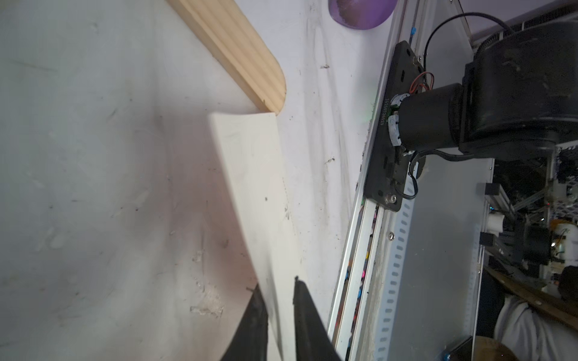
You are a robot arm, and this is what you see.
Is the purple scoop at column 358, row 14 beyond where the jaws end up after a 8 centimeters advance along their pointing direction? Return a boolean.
True
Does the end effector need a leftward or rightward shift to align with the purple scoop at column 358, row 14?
Going by the photo, right.
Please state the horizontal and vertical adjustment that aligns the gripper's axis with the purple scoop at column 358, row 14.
Shift 7.4 centimeters to the right and 13.3 centimeters up.
